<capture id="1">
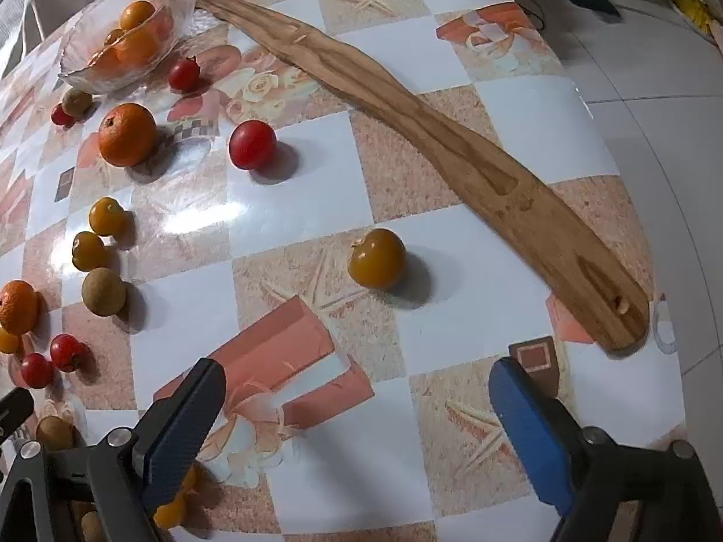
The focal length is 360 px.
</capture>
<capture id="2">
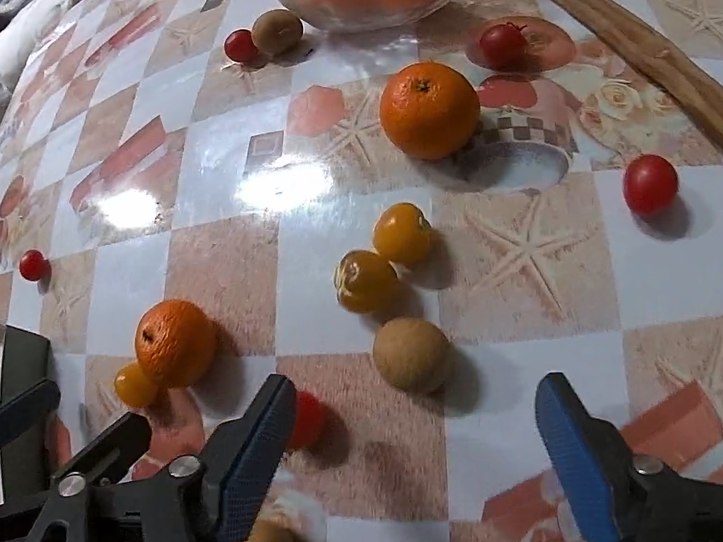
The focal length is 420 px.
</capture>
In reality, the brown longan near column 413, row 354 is 2.6 centimeters wide.
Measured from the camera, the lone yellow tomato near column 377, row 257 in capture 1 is 12.6 centimeters away.
